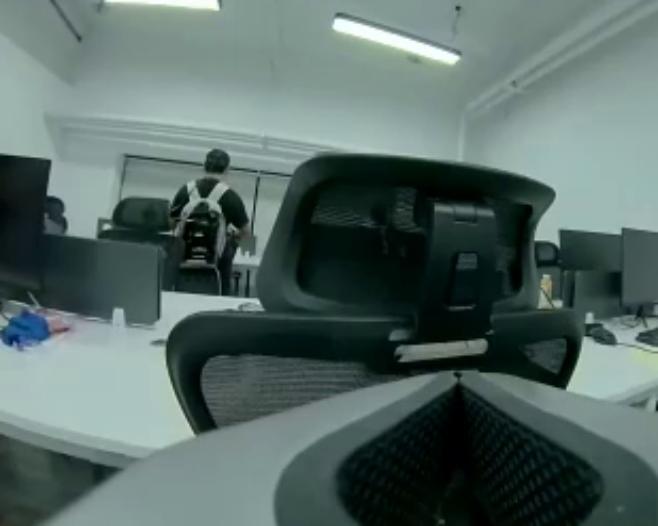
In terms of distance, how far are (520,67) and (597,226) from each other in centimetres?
178.9

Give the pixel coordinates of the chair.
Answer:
(412,288)

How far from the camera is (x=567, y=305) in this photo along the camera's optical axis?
1156 mm

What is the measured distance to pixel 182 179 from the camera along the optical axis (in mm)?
3979

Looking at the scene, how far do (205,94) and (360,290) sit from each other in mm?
4082

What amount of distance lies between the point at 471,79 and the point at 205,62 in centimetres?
333.0

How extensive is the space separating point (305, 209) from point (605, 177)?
2.580 m

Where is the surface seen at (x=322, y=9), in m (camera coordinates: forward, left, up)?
(2.807, 0.256, 2.538)

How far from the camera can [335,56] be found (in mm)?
3528

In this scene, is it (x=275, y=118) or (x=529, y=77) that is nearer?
(x=529, y=77)

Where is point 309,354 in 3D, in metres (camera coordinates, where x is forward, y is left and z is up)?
(0.304, 0.019, -0.083)

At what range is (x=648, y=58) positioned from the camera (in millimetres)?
1228

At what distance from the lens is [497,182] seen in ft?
0.795

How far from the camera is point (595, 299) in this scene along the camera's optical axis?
3.688 ft

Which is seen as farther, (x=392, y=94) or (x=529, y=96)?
(x=392, y=94)

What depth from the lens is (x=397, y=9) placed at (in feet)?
8.712

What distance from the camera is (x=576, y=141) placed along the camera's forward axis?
2.047 m
